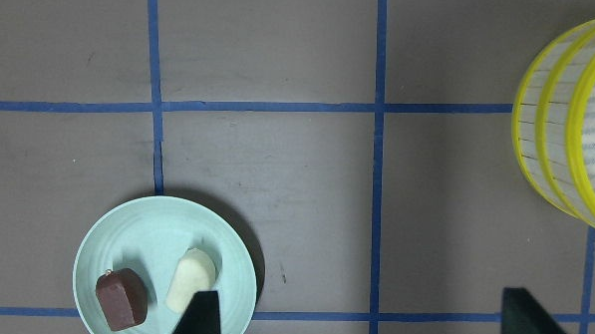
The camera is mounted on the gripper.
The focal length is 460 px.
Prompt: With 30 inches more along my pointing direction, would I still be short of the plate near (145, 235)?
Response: No.

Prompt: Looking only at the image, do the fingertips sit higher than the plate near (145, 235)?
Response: No.

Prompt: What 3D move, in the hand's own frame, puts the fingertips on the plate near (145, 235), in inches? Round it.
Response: Left: 8 inches, down: 4 inches and forward: 14 inches.

